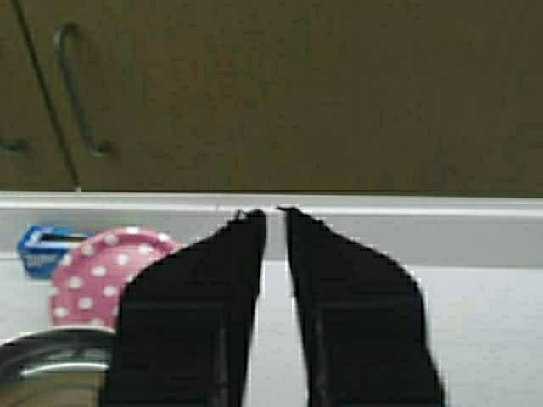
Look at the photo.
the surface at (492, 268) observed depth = 786 millimeters
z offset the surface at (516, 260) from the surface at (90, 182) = 356 millimeters
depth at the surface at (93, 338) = 602 millimeters
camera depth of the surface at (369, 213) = 766 millimeters
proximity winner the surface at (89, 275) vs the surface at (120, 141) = the surface at (120, 141)
